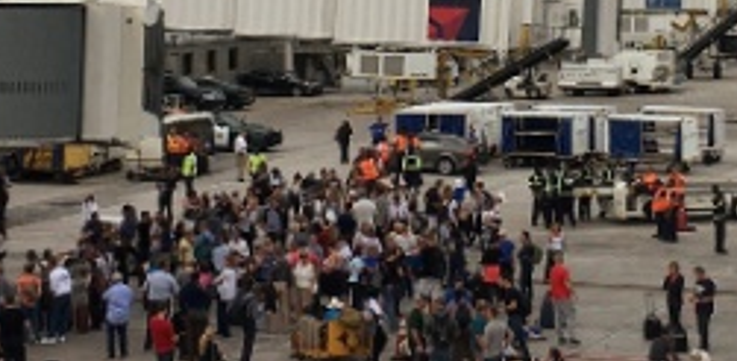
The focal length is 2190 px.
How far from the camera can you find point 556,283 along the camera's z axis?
2946cm

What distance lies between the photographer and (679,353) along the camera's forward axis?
90.6 ft

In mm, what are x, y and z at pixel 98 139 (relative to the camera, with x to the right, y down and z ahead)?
(-3945, -605, 32273)

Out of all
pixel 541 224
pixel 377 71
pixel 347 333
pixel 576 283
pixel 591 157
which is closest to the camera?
pixel 347 333

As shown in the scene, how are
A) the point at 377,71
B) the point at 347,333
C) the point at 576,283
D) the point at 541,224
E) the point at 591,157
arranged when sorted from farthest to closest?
the point at 377,71 → the point at 591,157 → the point at 541,224 → the point at 576,283 → the point at 347,333

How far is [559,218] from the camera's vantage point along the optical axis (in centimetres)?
4158

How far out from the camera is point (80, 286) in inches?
1227

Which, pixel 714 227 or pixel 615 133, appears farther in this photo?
pixel 615 133

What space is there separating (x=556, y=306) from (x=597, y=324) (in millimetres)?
1824

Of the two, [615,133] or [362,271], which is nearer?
[362,271]

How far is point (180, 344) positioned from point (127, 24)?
571cm

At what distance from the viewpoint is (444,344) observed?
83.8 ft

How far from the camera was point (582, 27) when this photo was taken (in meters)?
72.5

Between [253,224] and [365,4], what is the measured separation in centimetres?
3559

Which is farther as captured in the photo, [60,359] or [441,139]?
[441,139]

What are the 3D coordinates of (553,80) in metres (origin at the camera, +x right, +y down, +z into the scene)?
(6.48, -3.50, 76.51)

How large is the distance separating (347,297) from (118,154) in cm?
2202

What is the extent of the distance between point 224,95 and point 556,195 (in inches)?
1073

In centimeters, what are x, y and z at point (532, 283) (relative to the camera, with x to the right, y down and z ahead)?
(256, 160, 3409)

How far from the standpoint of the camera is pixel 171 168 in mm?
48177

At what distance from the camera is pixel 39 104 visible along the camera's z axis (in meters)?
31.9

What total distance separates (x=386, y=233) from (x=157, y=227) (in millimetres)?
4031

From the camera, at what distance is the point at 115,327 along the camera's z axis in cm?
2895
